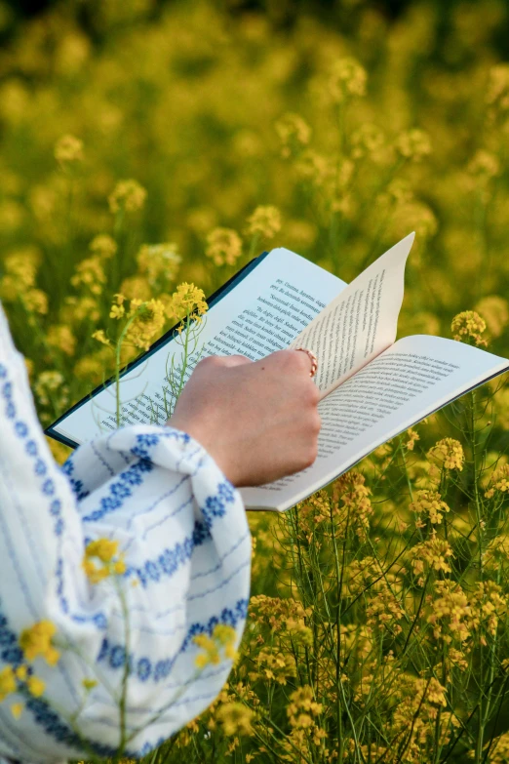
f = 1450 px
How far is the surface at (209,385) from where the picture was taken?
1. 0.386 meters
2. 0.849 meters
2. 0.849 meters
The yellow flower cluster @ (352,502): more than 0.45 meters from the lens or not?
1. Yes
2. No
1. Yes
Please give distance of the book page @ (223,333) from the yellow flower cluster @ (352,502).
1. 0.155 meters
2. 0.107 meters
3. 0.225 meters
1. 0.155 meters
